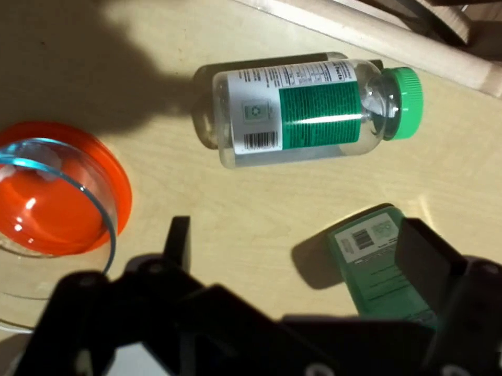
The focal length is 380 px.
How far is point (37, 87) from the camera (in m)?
0.347
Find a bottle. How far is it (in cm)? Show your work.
Position in the image: (317, 110)
Edge pixels: (214, 121), (422, 99)
Size in pixels = √((422 - 214)² + (121 - 99)²) = 209 px
Actual size ≈ 15.9 cm
Distance = focal length × actual size / size in pixels = 380 × 15.9 / 209 = 28.9 cm
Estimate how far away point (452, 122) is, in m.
0.386
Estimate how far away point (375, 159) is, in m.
0.400
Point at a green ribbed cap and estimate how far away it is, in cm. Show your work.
Position in the image: (403, 73)
Edge pixels: (400, 67), (410, 136)
Size in pixels = √((410 - 400)² + (136 - 67)²) = 70 px
Actual size ≈ 5.5 cm
Distance = focal length × actual size / size in pixels = 380 × 5.5 / 70 = 29.9 cm
